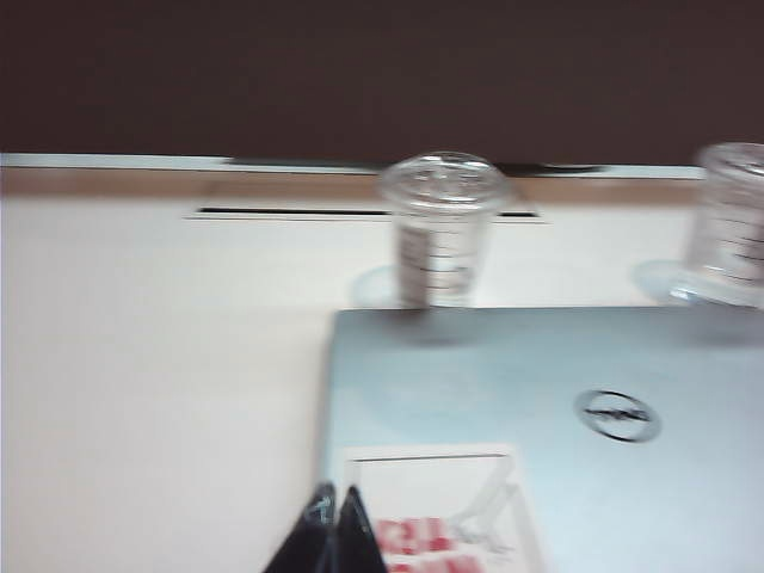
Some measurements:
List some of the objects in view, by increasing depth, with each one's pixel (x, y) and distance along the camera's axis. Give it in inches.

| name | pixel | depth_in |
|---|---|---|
| clear plastic cup | [444, 203] | 14.1 |
| clear plastic cup | [724, 262] | 16.3 |

